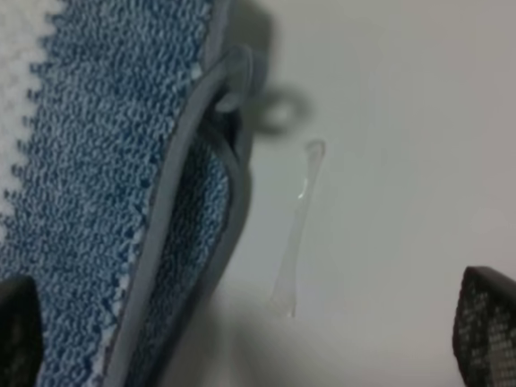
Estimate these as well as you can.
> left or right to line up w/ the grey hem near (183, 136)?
left
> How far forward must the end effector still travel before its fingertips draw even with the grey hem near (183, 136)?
2.6 inches
